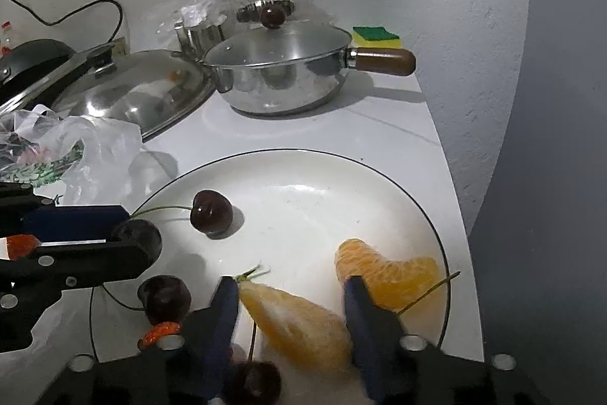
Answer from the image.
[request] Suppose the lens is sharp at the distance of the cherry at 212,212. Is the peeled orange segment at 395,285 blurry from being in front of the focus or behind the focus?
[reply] in front of the focus
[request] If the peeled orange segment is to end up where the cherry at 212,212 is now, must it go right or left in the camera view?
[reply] left
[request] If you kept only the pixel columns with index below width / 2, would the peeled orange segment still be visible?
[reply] no
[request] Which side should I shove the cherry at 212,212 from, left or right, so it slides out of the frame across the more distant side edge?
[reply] left
